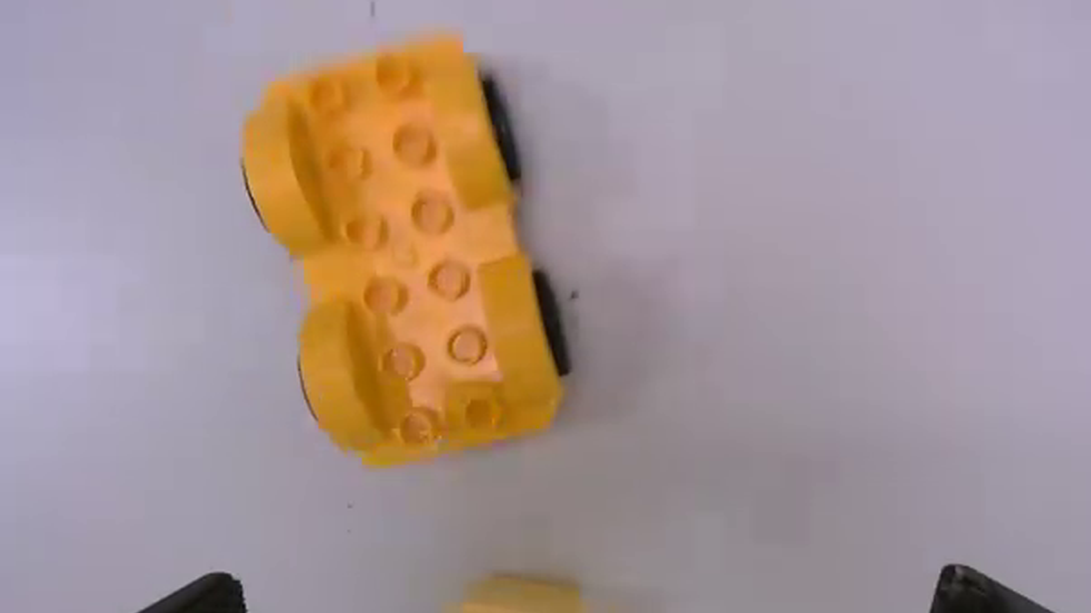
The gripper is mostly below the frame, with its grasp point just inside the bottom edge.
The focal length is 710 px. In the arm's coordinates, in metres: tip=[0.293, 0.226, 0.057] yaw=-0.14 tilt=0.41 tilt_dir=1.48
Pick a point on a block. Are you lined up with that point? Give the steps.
Block: pixel (375, 165)
Going straight down, the gripper lands at: (593, 467)
Error right in the picture ≈ -0.049 m
Error up in the picture ≈ 0.074 m
Picture right, in the arm's axes = (cos(yaw), sin(yaw)) = (cos(-0.14), sin(-0.14)) = (0.990, -0.140)
Picture up, in the arm's axes = (-sin(yaw), cos(yaw)) = (0.140, 0.990)
Move = error right × picture right + error up × picture up = -0.049 × (0.990, -0.140) + 0.074 × (0.140, 0.990) = (-0.038, 0.080) m
Target = tip + move = (0.293, 0.226) + (-0.038, 0.080) = (0.255, 0.306) m
Distance to move = √((-0.038)² + 0.080²) = 0.089 m
Lined up (within 0.02 m)? 0.089 ≥ 0.02, so no
